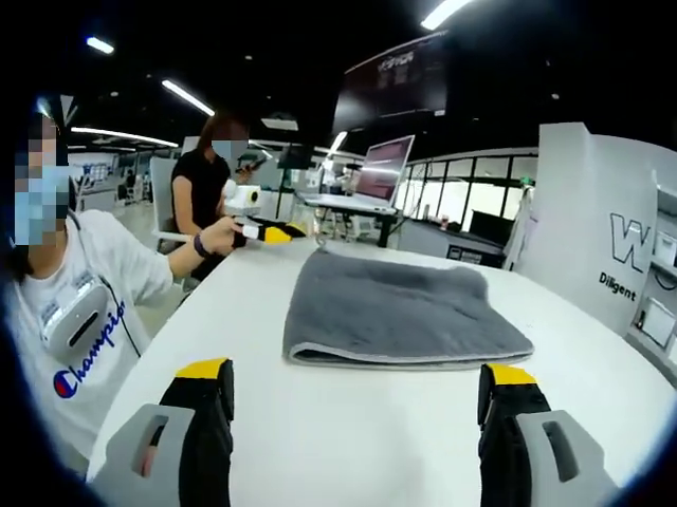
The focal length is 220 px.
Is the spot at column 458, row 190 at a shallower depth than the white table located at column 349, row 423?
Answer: no
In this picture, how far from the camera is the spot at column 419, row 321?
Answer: Around 0.287 m.
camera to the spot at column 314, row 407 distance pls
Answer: Maybe 0.146 m.
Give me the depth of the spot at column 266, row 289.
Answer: Estimated at 0.316 m.
